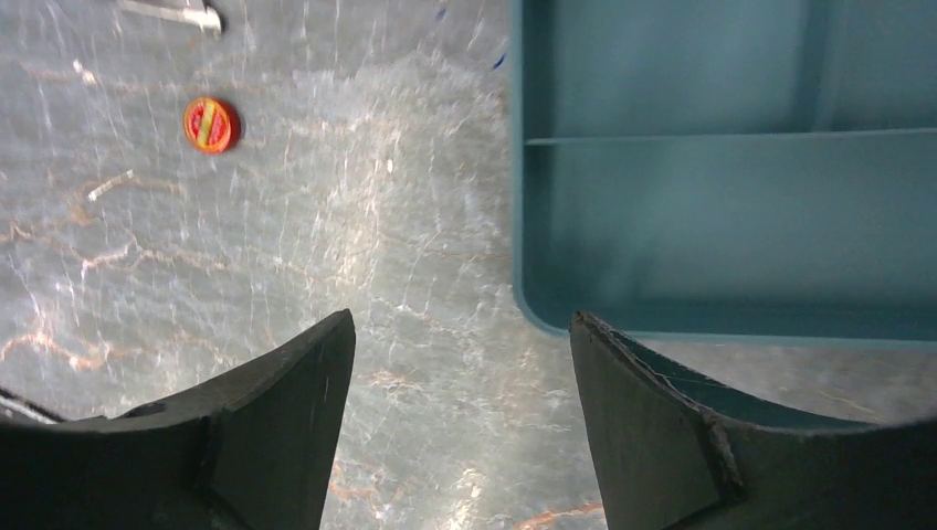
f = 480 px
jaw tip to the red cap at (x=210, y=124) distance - 16.4cm
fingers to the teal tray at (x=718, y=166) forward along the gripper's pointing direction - 7.3cm
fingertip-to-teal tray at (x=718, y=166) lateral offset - right 10.5cm
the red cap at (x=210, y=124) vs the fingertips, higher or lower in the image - higher
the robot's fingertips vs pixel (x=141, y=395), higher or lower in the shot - higher
